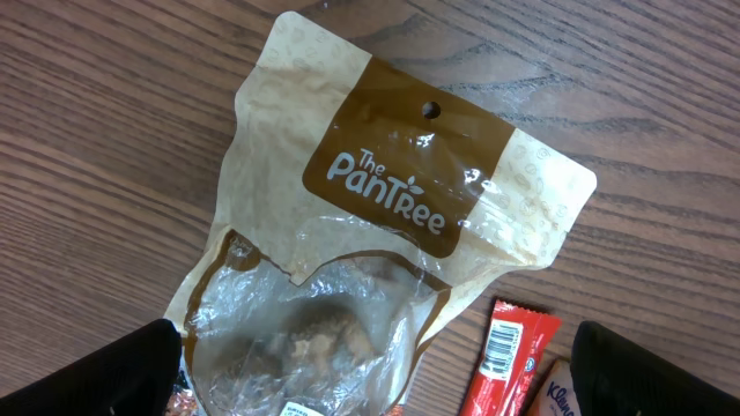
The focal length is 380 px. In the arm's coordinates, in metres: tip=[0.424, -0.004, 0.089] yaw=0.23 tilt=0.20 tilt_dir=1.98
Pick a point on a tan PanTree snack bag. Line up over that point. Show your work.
Tan PanTree snack bag: at (394, 198)
Going straight down, the gripper lands at: (374, 248)
Offset right in the picture ~ 0.008 m
Offset up in the picture ~ 0.022 m
Picture right, in the arm's axes = (cos(yaw), sin(yaw)) = (cos(0.23), sin(0.23)) = (0.974, 0.228)
Picture up, in the arm's axes = (-sin(yaw), cos(yaw)) = (-0.228, 0.974)
Move = offset right * picture right + offset up * picture up = 0.008 * (0.974, 0.228) + 0.022 * (-0.228, 0.974) = (0.003, 0.023) m
Target = tip + move = (0.424, -0.004) + (0.003, 0.023) = (0.427, 0.019) m
Distance to move = sqrt(0.003**2 + 0.023**2) = 0.023 m
Already lined up (within 0.02 m)? 0.023 >= 0.02, so no
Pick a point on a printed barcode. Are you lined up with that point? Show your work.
Printed barcode: at (504, 334)
Going straight down, the gripper lands at: (374, 248)
Offset right in the picture ~ 0.067 m
Offset up in the picture ~ -0.053 m
Picture right, in the arm's axes = (cos(yaw), sin(yaw)) = (cos(0.23), sin(0.23)) = (0.974, 0.228)
Picture up, in the arm's axes = (-sin(yaw), cos(yaw)) = (-0.228, 0.974)
Move = offset right * picture right + offset up * picture up = 0.067 * (0.974, 0.228) + (-0.053) * (-0.228, 0.974) = (0.077, -0.036) m
Target = tip + move = (0.424, -0.004) + (0.077, -0.036) = (0.501, -0.040) m
Distance to move = sqrt(0.077**2 + (-0.036)**2) = 0.085 m
Lined up (within 0.02 m)? 0.085 >= 0.02, so no
